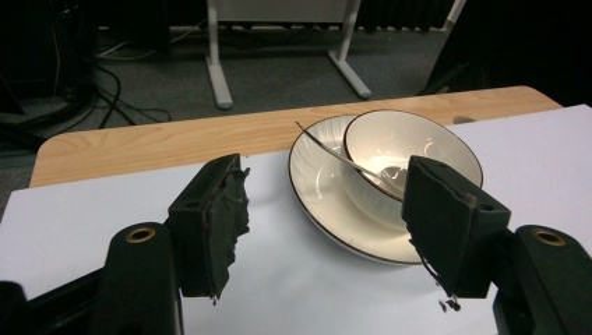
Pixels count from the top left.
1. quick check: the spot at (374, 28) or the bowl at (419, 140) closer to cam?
The closer one is the bowl at (419, 140).
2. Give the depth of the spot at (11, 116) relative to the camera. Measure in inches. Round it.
42 in or so.
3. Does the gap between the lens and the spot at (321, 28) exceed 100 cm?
yes
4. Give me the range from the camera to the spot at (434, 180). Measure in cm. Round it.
Close to 9 cm.
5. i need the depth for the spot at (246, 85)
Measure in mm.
It's 1533 mm away.
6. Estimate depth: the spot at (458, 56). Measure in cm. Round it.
Maybe 140 cm.
